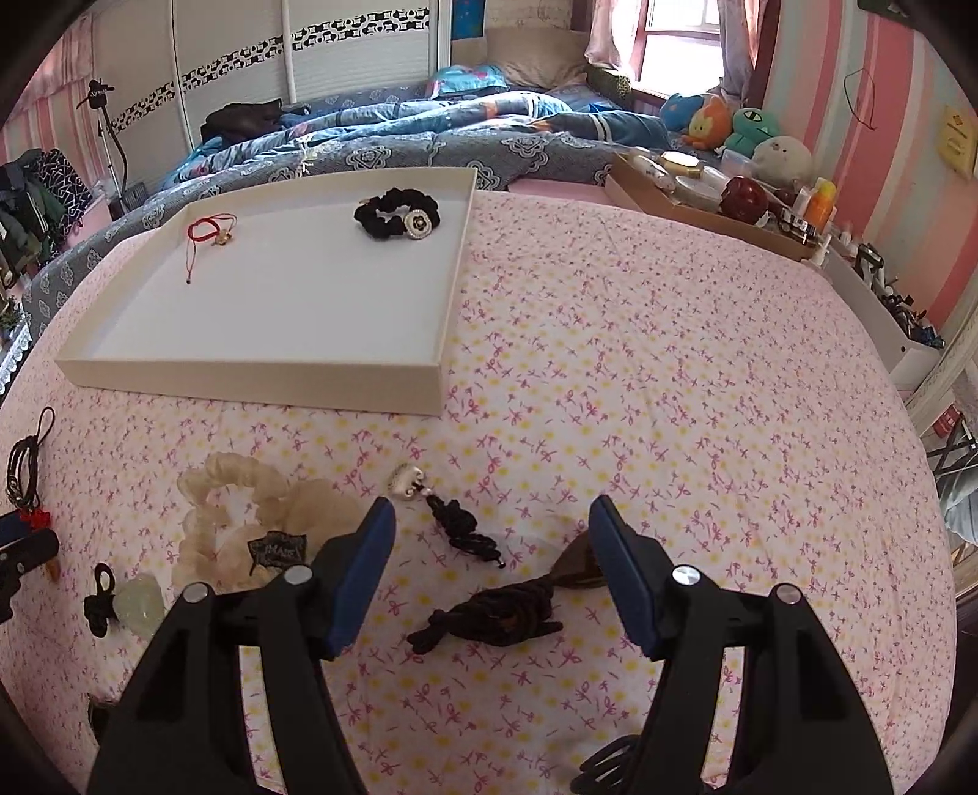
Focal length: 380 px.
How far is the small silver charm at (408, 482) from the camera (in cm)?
16.1
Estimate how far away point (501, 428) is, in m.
0.169
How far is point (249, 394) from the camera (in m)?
0.160
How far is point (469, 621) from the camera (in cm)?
10.8
